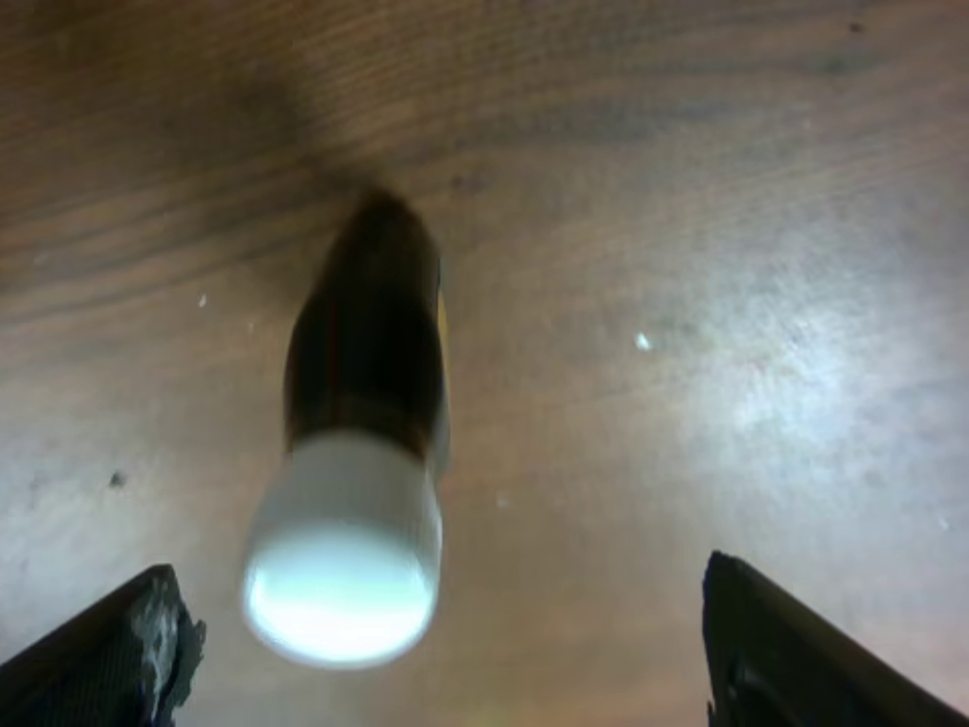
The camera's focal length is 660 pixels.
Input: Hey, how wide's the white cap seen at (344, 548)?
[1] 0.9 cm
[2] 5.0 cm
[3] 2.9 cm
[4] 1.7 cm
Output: [3] 2.9 cm
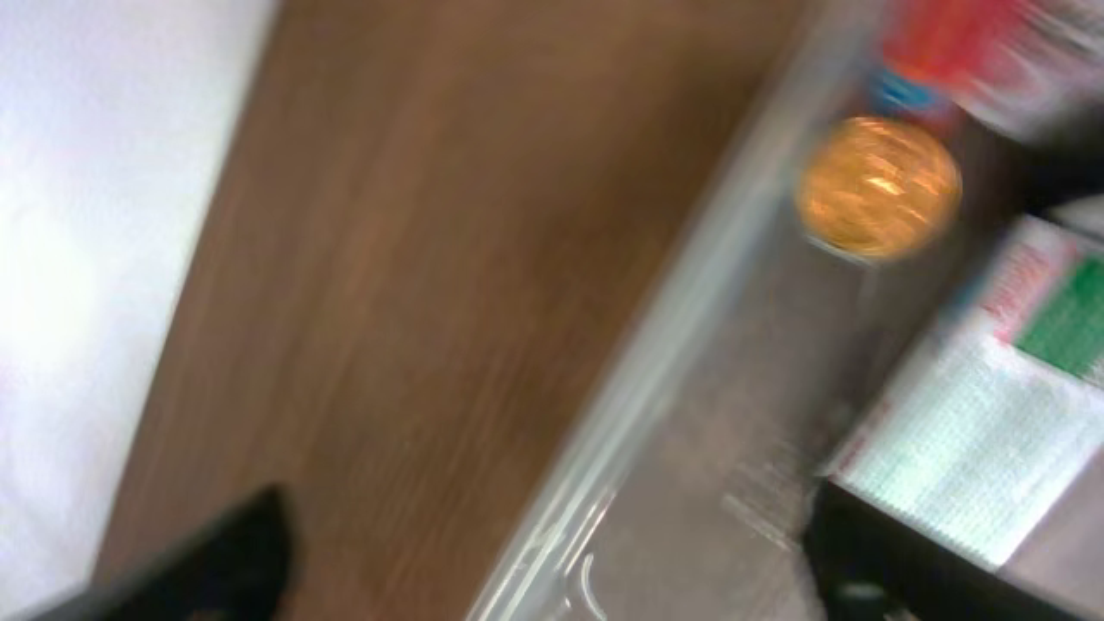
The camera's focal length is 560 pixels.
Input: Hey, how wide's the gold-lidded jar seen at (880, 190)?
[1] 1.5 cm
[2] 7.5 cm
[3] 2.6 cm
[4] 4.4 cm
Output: [4] 4.4 cm
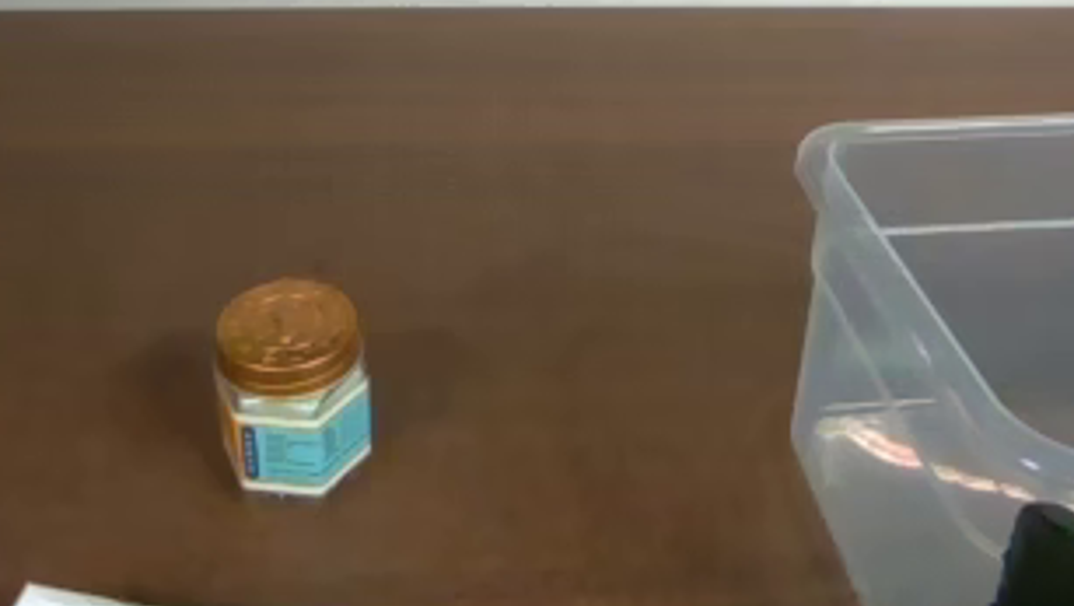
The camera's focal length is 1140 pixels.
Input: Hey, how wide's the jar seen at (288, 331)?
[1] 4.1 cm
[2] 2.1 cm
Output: [1] 4.1 cm
